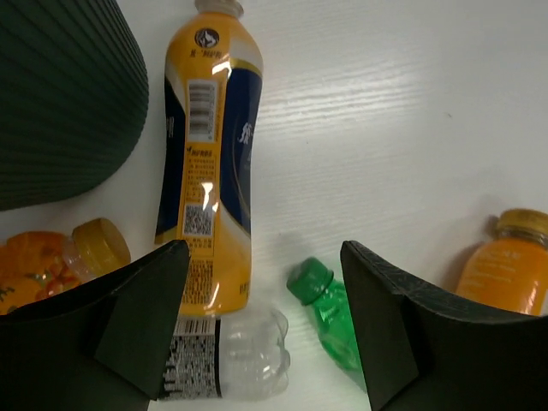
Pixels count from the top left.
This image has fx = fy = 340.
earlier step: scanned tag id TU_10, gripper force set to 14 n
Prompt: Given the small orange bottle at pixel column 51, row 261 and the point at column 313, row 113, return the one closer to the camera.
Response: small orange bottle at pixel column 51, row 261

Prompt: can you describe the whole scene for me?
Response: several plastic drink bottles are lying on a pale tabletop, including a yellow and dark blue one, a green one, a clear one and some orange ones. a dark ribbed container sits in the upper left corner. two black gripper fingers reach in from the bottom of the view.

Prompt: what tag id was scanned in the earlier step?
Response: the scanned tag id was TU_10.

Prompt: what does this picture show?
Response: it shows a robot gripper's view of plastic drink bottles lying on a light-coloured table next to a dark ribbed container.

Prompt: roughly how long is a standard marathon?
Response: about 42 kilometres

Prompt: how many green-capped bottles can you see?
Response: there's just one.

